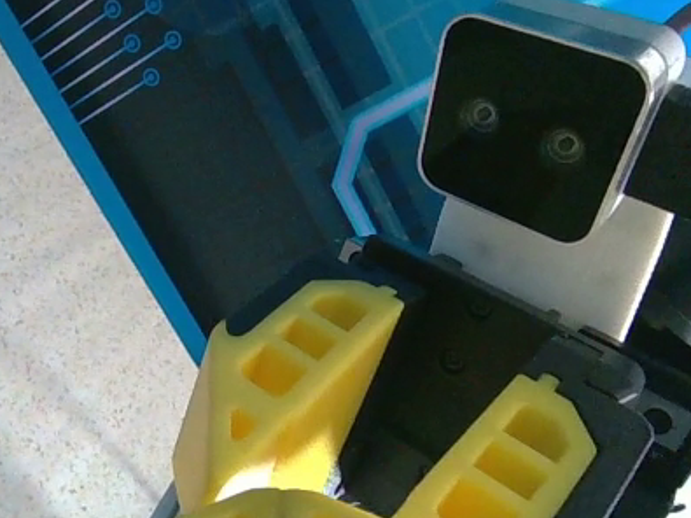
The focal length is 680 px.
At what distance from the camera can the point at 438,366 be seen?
0.545 ft

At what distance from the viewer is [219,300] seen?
2.397 feet

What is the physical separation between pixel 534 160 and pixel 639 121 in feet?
0.07

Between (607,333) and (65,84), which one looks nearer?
(607,333)

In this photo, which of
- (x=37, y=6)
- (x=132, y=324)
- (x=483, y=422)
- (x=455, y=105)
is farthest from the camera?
(x=37, y=6)

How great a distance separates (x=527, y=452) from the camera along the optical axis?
123 millimetres

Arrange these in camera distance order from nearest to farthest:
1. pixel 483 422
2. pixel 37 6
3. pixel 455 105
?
pixel 483 422
pixel 455 105
pixel 37 6

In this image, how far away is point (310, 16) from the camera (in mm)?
624

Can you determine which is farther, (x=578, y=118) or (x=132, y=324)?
(x=132, y=324)

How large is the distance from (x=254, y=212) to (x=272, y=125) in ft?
0.30

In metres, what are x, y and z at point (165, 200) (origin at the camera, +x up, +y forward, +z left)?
(0.062, 0.703, 0.190)

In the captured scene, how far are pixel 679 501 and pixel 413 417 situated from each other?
13.6cm

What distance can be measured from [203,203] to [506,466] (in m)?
0.61

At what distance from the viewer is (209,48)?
64.5 centimetres

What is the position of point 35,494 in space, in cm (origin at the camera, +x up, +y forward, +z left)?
(-16.0, 43.7, 21.0)

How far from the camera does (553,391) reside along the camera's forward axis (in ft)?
0.45

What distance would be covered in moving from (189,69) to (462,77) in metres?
0.56

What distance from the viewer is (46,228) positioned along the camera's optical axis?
0.56 metres

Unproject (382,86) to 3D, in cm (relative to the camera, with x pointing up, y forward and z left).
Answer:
(15.7, 63.4, -3.2)

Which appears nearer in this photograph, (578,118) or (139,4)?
(578,118)

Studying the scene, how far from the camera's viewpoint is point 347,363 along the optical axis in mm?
135

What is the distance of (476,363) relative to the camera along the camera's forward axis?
16.2 centimetres

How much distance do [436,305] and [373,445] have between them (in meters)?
0.04
